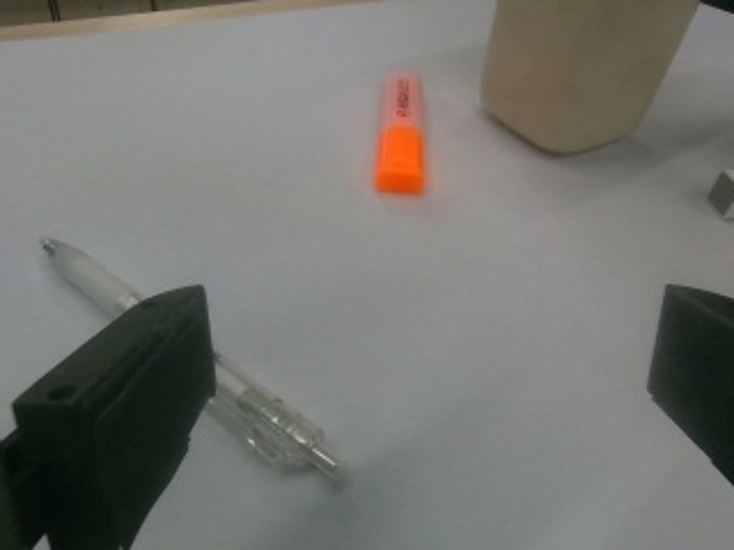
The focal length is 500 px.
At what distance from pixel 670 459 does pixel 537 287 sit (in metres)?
0.078

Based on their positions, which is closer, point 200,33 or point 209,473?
point 209,473

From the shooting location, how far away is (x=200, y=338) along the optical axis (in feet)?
0.280

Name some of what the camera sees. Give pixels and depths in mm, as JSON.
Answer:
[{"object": "pen", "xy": [251, 404], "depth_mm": 156}]

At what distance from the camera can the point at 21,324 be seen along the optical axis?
0.177 m

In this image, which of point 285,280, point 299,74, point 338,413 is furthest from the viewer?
point 299,74

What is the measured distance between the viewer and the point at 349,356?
0.575 ft

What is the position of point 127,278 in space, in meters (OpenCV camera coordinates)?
(-0.093, 0.001, 0.196)

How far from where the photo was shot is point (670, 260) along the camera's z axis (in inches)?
8.72

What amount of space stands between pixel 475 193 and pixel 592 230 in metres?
0.059

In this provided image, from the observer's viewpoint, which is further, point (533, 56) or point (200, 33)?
point (200, 33)

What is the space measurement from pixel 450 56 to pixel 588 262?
22.8cm

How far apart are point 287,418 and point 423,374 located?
1.90 inches

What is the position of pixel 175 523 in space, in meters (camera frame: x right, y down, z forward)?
(-0.051, 0.067, 0.134)

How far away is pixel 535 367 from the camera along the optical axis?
0.176 metres

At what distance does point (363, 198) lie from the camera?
0.241 meters

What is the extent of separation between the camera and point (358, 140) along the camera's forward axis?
0.279 metres

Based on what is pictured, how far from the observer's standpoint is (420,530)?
136mm
